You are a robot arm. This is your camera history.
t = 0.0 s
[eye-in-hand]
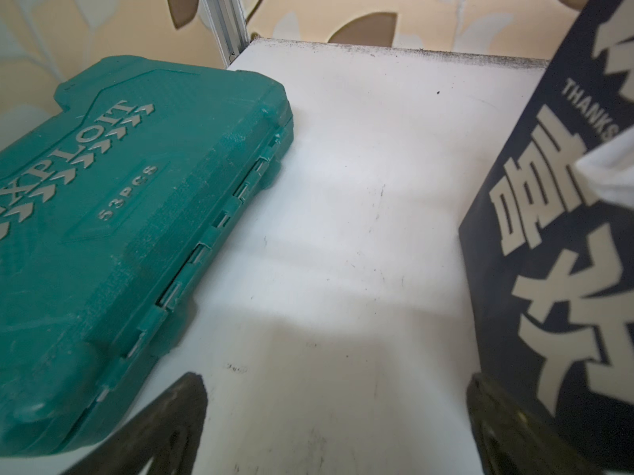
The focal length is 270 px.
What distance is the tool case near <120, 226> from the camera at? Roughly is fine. ~5 inches
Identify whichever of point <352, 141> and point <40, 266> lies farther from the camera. Point <352, 141>
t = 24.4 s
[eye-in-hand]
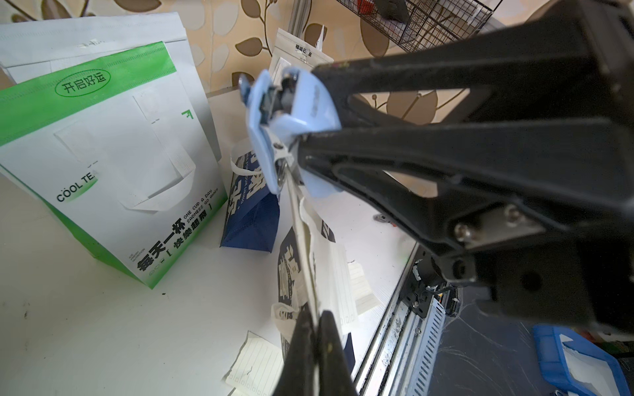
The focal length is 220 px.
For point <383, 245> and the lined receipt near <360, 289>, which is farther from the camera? Point <383, 245>
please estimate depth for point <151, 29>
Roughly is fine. ~14 inches
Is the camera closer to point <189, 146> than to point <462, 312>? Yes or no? Yes
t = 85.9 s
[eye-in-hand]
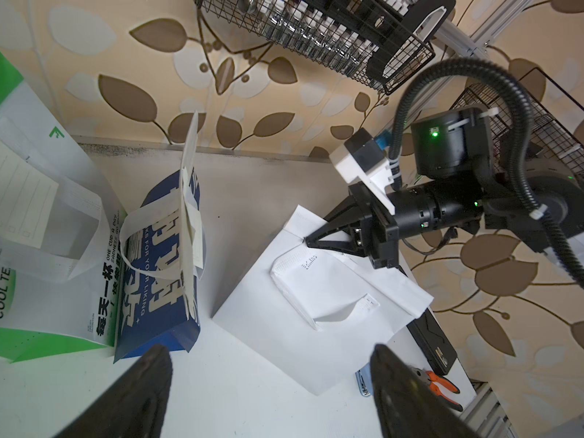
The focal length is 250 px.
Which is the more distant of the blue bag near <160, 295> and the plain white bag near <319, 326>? The plain white bag
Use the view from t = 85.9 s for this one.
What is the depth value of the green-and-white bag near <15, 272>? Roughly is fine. ~7 inches
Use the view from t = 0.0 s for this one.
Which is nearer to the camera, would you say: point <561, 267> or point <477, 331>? Point <561, 267>
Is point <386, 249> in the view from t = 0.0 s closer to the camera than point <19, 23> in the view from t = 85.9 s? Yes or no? Yes
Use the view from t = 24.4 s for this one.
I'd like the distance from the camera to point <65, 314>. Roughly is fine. ~12 inches
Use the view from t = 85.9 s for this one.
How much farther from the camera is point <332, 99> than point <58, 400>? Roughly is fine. ~15 inches
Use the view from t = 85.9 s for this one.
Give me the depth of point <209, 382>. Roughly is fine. ~14 inches
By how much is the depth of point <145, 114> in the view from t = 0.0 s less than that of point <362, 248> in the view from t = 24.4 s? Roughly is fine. 14 inches
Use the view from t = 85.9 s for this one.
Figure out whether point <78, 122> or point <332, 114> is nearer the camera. Point <78, 122>
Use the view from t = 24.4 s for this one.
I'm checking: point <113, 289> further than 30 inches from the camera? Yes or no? No
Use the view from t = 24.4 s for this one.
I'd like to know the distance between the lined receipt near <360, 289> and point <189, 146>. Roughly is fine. ~17 inches
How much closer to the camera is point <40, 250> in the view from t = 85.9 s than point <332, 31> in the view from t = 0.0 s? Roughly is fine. 7 inches
